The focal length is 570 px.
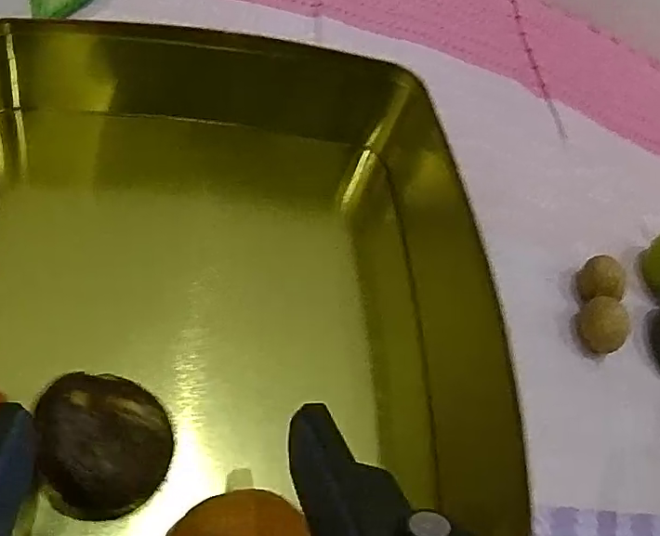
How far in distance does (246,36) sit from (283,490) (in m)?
0.158

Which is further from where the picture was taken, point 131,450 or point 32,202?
point 32,202

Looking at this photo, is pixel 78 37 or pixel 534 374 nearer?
pixel 78 37

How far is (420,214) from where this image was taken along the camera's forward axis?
213 mm

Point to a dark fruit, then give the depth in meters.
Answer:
(107, 446), 0.127 meters

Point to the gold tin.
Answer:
(467, 234)

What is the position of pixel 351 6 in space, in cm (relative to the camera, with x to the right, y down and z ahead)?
(2.1, -15.7, 32.5)

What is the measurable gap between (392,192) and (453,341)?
76 millimetres

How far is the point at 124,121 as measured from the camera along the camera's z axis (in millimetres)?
217

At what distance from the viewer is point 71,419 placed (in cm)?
12.6

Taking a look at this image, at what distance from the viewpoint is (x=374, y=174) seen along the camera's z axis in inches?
9.56

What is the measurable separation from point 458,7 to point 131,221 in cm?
29.0

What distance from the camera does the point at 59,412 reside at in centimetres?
12.5

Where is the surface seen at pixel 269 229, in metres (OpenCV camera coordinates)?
(-0.022, -0.014, 0.211)

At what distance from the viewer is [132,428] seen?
0.131 meters

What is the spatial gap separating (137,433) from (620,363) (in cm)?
21.2

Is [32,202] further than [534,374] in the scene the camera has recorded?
No

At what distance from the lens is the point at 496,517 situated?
14.2 cm

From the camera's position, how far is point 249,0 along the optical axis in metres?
0.300
